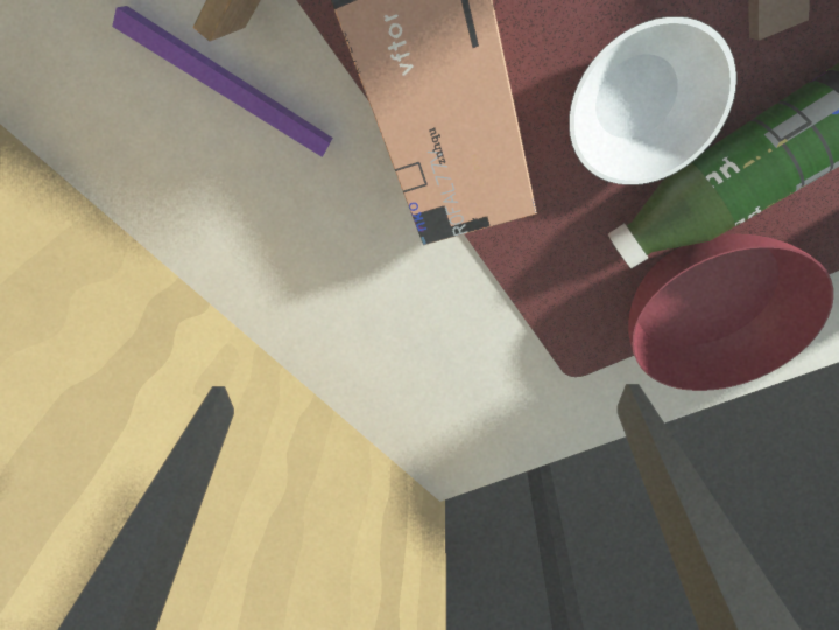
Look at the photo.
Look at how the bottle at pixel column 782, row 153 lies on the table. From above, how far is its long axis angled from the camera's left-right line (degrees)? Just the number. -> 42
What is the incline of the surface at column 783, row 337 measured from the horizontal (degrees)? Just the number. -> 75
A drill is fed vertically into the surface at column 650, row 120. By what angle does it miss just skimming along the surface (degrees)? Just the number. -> 90
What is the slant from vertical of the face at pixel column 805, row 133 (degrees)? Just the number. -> 53
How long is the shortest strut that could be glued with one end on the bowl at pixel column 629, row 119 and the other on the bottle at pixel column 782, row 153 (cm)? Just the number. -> 0.4
